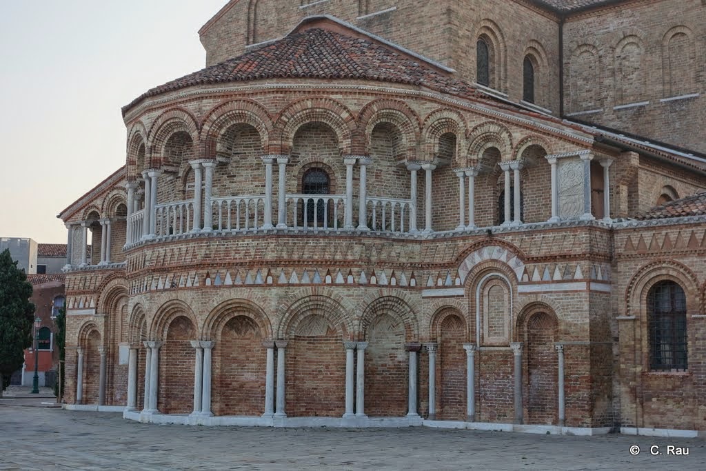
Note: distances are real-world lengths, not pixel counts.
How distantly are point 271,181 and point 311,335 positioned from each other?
3.35 meters

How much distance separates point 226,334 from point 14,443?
5.54 m

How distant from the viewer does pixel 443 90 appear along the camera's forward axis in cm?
2173

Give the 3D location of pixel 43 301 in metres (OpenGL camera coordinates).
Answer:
(-16.30, -3.44, -52.69)

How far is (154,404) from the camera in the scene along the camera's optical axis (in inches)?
859

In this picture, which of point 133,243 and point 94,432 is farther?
point 133,243

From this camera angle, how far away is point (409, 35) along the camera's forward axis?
25.6m

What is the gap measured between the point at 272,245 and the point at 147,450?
19.9 feet

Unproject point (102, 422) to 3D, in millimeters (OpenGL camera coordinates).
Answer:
(-5648, -4211, -22578)

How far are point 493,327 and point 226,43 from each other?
45.0 feet

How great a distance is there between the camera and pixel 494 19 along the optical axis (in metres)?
26.7

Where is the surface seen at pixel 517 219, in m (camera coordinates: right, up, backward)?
(3.37, 0.32, -20.53)

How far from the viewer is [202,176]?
73.0 feet

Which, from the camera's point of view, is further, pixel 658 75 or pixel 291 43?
pixel 658 75

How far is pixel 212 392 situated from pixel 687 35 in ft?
53.9

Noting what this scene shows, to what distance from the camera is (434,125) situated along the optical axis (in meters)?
21.9

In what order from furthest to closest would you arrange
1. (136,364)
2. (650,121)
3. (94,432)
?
1. (650,121)
2. (136,364)
3. (94,432)

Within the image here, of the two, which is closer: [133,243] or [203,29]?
[133,243]

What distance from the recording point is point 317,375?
20875 mm

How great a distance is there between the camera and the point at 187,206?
22016 mm

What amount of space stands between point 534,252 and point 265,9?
12968 mm

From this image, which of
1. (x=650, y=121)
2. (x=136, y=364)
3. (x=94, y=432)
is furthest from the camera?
(x=650, y=121)

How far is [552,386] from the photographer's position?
19906mm
